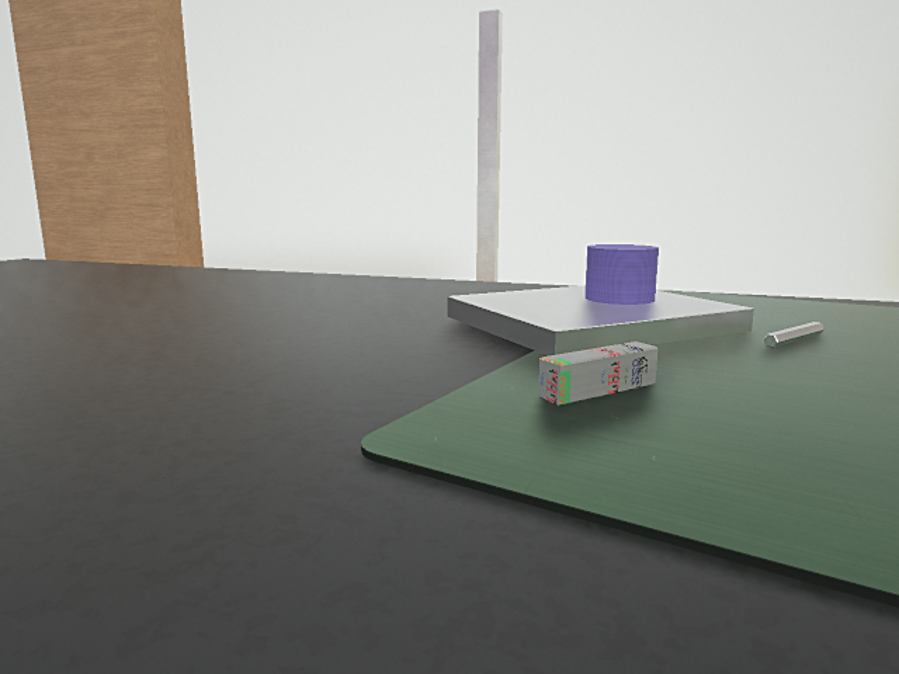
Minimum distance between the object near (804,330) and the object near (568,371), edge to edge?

approximately 108 millimetres

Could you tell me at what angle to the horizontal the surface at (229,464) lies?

approximately 0 deg

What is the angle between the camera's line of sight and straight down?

approximately 77 deg

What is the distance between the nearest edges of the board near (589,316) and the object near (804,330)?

approximately 23 millimetres

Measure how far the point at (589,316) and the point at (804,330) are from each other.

approximately 123 millimetres

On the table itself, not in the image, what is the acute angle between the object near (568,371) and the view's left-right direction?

approximately 31 deg

